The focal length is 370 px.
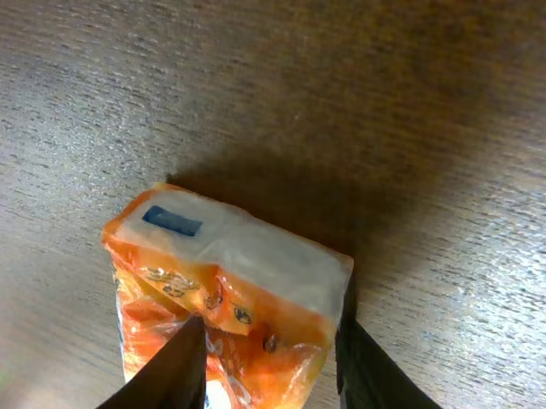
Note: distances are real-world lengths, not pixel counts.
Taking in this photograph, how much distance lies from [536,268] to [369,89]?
4.9 cm

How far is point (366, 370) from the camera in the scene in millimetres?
67

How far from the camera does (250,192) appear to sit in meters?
0.086

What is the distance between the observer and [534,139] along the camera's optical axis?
2.43 inches

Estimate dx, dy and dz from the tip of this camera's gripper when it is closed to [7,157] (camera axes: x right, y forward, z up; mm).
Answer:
(-78, 13, 49)

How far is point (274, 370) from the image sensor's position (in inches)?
3.31

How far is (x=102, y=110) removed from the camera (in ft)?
0.287

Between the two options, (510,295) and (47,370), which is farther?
(47,370)

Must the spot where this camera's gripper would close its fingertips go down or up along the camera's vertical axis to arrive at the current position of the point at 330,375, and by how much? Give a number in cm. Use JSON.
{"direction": "down", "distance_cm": 1.8}

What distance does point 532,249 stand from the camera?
0.072 metres

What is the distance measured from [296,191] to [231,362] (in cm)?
4.3

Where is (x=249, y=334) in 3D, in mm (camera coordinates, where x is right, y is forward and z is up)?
(-5, 82, -29)

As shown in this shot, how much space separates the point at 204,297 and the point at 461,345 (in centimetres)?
6.3

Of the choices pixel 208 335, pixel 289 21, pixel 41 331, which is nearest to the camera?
pixel 289 21

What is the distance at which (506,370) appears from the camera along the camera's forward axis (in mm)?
89

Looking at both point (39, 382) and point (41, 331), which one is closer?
point (41, 331)

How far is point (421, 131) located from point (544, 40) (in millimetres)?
21

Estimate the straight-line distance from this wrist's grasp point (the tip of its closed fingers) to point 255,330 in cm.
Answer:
1.5

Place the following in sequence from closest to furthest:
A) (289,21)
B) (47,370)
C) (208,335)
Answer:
1. (289,21)
2. (208,335)
3. (47,370)

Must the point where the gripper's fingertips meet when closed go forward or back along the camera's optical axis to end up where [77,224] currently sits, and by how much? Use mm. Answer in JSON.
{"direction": "forward", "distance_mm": 19}

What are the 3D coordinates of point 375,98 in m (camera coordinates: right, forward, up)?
(0.018, 0.066, 0.019)

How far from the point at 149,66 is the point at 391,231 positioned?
0.062 metres

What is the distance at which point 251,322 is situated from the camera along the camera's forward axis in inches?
3.18

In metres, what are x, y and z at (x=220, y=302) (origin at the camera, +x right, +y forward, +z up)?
(-0.012, 0.082, -0.022)

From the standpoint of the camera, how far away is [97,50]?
7.9 centimetres

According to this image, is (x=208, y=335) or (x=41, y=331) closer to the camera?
(x=208, y=335)
